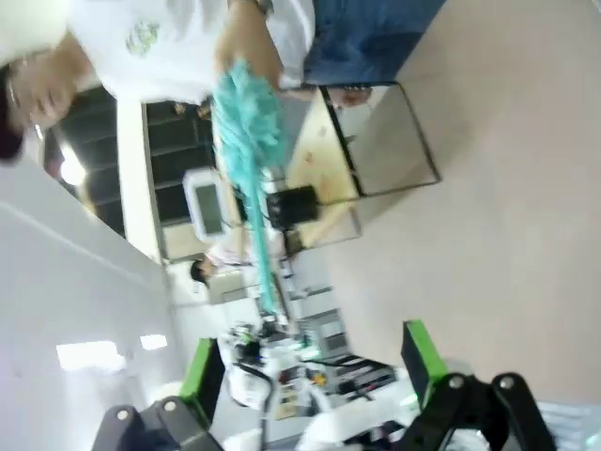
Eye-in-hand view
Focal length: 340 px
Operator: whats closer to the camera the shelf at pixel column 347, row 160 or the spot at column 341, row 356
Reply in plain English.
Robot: The shelf at pixel column 347, row 160 is in front.
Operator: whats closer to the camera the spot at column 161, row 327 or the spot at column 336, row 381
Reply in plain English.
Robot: The spot at column 336, row 381 is in front.
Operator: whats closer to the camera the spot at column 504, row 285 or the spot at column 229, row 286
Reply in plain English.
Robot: The spot at column 504, row 285 is in front.
